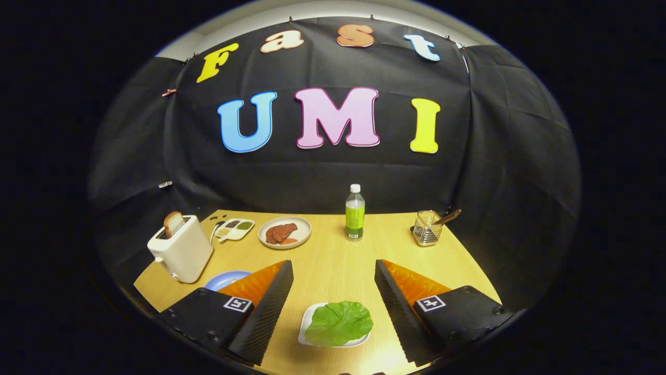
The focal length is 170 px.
deeper object, the spot at (309, 94) vs the yellow wooden bench near (333, 261):
the spot at (309, 94)
nearer of the spot at (223, 279) and the spot at (327, 89):
the spot at (223, 279)
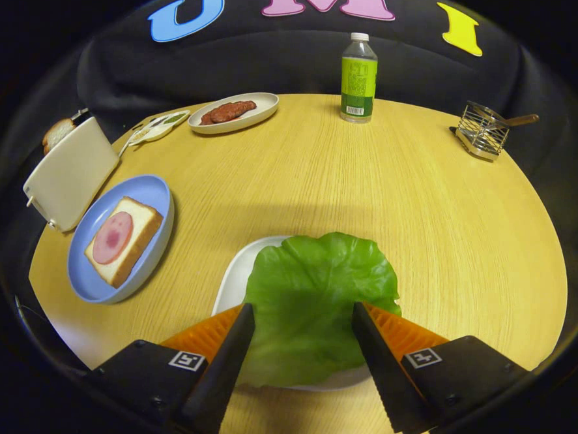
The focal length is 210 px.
deeper object, the plate near (147, 192) vs the lettuce leaf near (313, 299):
the plate
nearer of the bottle near (358, 78) and the bread slice near (141, 232):
the bread slice
